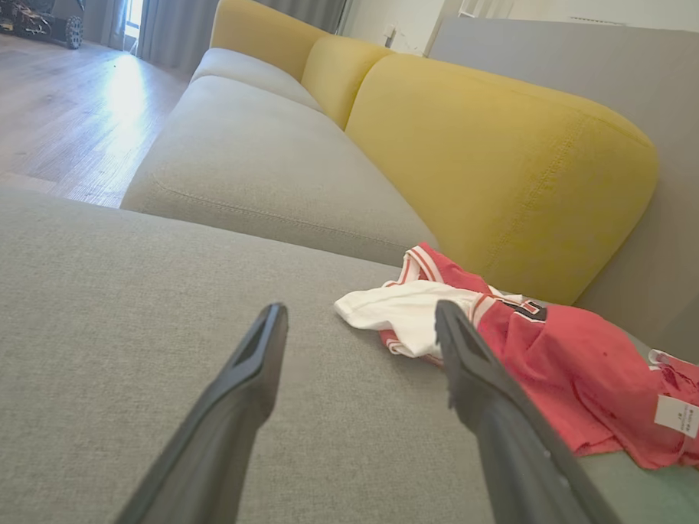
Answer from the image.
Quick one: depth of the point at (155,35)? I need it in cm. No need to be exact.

305

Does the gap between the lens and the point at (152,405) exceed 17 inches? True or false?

False

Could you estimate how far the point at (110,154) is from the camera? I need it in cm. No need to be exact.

135

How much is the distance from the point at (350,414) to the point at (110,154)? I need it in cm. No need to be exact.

148

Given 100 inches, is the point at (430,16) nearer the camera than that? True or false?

True

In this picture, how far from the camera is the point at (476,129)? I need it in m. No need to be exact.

0.80

